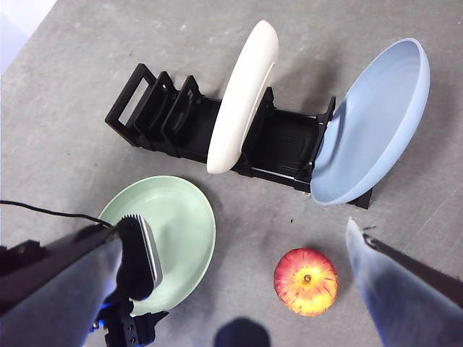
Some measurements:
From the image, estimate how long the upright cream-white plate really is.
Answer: 174 millimeters
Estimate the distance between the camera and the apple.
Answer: 349 millimeters
